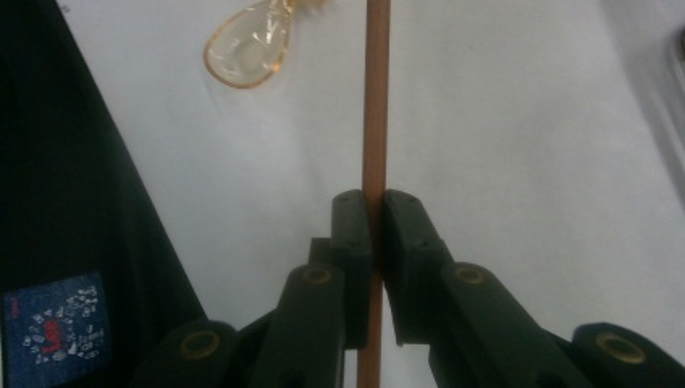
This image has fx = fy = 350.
<question>Who's closer to the camera, the dark sleeve seen at (73,243) or the reddish-brown chopstick seen at (374,113)?</question>
<answer>the reddish-brown chopstick</answer>
<question>Please compute the straight-line distance between the reddish-brown chopstick seen at (374,113) and the surface at (509,113). Round it.</question>
<answer>approx. 9 centimeters</answer>
<question>What's the distance between the dark sleeve seen at (73,243) and the surface at (225,16)? Round it.</question>
<answer>approx. 14 centimeters</answer>
<question>Is the surface at (225,16) in excess of 30 centimeters from the lens?</question>
<answer>no</answer>
<question>How much is the distance from the surface at (635,320) to the surface at (188,236)? Round it.</question>
<answer>approx. 21 centimeters</answer>
<question>Find the depth of the surface at (635,320). Round it.</question>
<answer>approx. 16 centimeters</answer>
